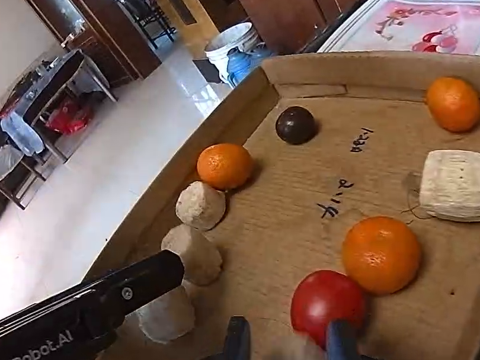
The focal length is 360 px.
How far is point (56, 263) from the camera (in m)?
1.898
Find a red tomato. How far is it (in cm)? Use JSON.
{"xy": [328, 295], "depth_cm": 13.7}
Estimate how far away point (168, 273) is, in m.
0.159
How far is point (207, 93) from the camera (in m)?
2.231
